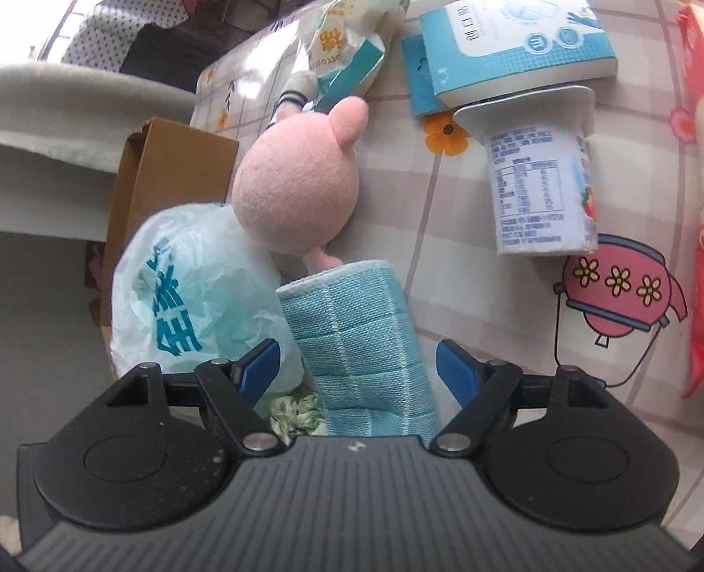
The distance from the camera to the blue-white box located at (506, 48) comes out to 120 millimeters.
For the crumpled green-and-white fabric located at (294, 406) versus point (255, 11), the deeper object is point (255, 11).
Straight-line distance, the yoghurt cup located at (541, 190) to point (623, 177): 62 millimeters.
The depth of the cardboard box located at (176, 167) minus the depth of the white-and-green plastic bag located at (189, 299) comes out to 125 millimeters.
